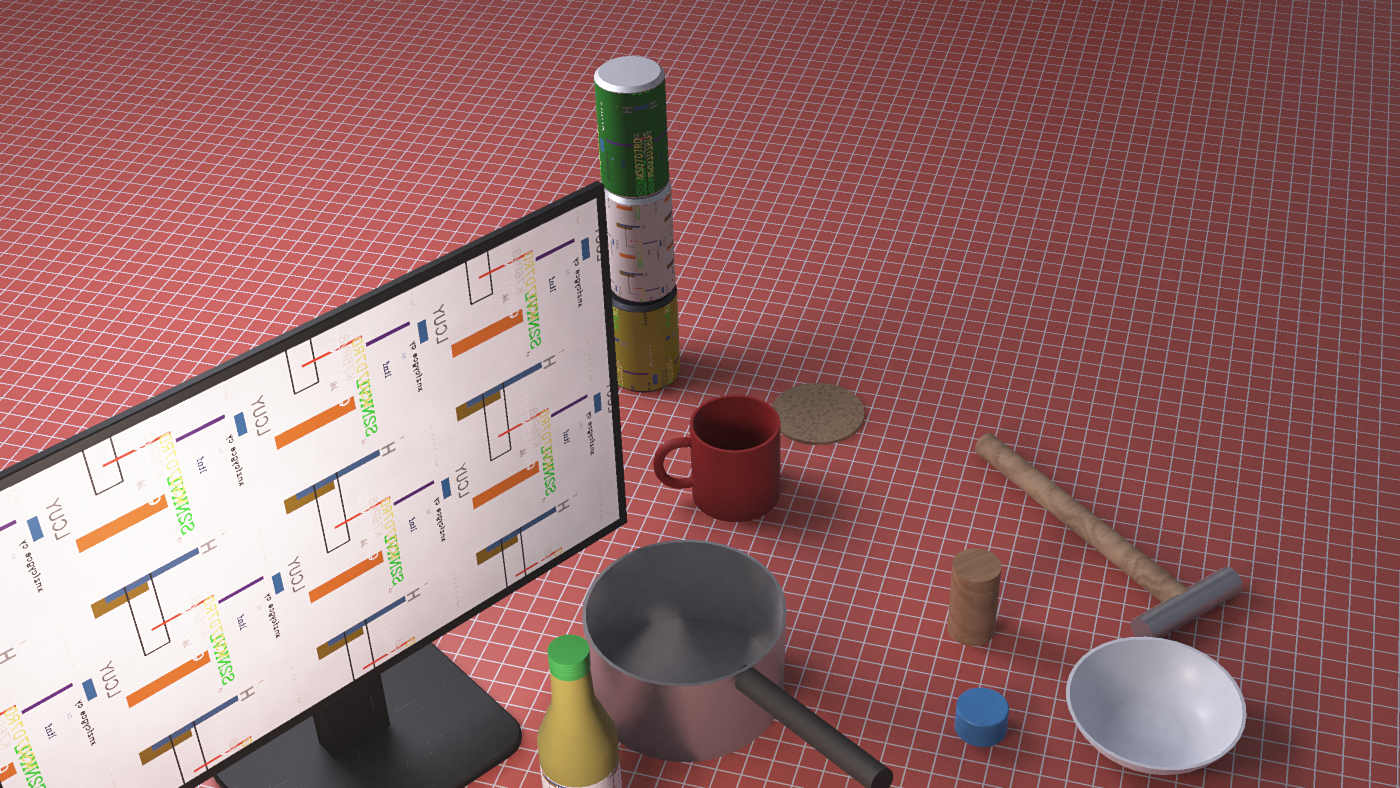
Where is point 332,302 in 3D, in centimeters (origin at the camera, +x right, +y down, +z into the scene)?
(-40.6, -10.1, 207.8)

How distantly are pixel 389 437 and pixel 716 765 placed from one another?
1.300 feet

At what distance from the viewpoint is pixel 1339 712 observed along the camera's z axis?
5.183ft

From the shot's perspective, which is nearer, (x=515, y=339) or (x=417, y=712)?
(x=515, y=339)

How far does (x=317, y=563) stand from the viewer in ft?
4.66

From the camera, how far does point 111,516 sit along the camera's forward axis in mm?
1263

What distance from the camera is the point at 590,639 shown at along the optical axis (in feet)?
5.04

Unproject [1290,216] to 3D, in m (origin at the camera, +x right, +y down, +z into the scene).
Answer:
(0.679, -0.204, 2.160)

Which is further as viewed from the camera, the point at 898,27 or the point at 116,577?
the point at 898,27

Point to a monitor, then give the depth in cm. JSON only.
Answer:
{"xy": [317, 533], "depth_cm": 140.4}

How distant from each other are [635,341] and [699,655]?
1.252 feet

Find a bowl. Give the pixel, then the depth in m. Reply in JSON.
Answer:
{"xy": [1155, 705], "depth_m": 1.586}

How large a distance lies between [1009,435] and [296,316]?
0.78 meters

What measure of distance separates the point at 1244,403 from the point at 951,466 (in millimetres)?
317

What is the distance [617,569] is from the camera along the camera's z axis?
5.289 ft

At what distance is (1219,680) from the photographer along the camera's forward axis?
61.71 inches

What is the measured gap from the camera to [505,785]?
154.3 cm

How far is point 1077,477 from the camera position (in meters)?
1.82

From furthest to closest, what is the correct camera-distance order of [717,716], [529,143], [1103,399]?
1. [529,143]
2. [1103,399]
3. [717,716]
